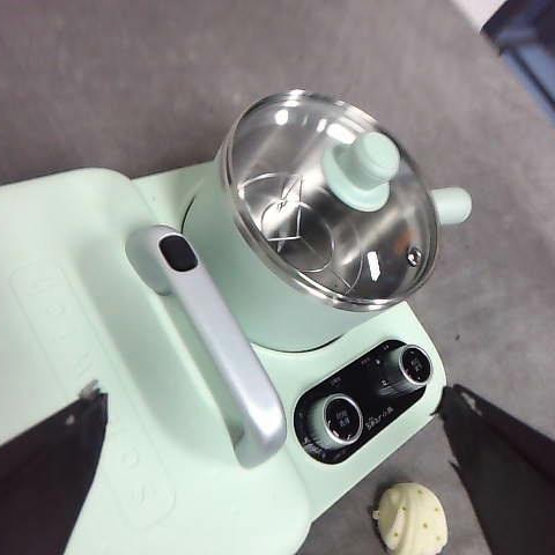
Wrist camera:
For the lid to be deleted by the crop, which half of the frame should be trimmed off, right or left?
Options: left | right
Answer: right
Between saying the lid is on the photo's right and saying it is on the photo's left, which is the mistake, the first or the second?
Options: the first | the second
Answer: the second
